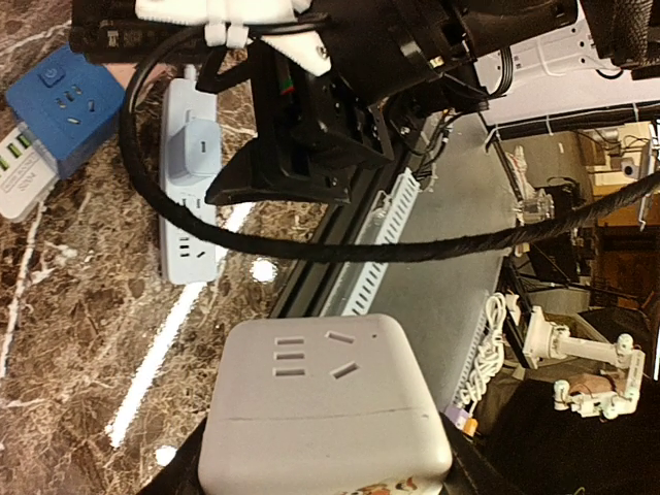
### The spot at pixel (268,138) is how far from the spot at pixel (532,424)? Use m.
It comes to 0.944 m.

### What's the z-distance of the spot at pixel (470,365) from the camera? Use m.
0.661 m.

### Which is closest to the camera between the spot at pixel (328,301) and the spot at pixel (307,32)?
The spot at pixel (307,32), by the look of it.

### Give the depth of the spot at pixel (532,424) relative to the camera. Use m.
0.714 m, roughly.

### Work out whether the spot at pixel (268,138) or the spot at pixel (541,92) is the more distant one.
The spot at pixel (541,92) is further.

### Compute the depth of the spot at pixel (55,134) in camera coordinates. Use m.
The camera is 0.150 m from the spot at pixel (55,134).

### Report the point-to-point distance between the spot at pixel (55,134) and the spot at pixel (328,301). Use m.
About 0.321 m apart.

